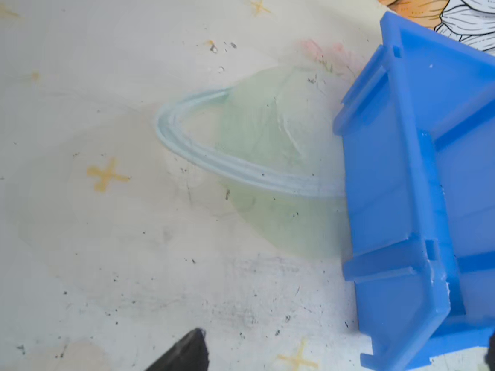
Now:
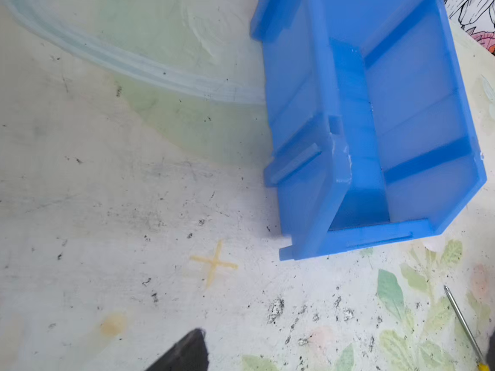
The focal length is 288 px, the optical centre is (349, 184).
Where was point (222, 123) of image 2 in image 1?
[308, 217]
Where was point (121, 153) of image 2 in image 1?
[226, 252]
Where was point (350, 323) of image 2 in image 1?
out of view
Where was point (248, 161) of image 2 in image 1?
[330, 254]
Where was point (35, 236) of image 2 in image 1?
[156, 335]
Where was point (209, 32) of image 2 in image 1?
[299, 133]
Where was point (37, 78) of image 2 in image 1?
[169, 189]
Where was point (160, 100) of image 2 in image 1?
[258, 199]
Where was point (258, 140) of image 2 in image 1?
[338, 232]
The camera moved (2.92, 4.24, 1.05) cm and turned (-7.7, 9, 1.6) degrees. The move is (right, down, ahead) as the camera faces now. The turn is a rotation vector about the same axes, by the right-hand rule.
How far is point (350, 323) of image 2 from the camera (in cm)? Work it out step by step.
In image 1: out of view, so can't triangulate
Depth by eye ≈ 26.4 cm
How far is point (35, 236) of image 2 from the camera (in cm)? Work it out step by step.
In image 1: (156, 335)
Lens distortion: small, but non-square pixels can throw off triangulation
Depth by eye ≈ 16.5 cm
